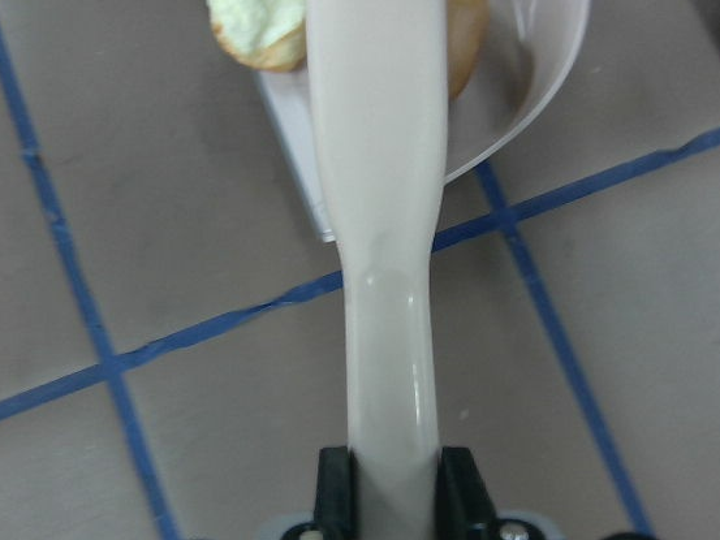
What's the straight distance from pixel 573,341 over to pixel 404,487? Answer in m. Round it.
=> 0.22 m
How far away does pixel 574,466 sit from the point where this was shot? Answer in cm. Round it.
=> 33 cm
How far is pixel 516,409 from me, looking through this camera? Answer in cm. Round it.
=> 33 cm
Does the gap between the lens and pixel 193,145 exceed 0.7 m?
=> no
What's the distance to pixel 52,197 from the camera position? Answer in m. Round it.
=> 0.34 m
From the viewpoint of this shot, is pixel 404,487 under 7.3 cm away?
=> no
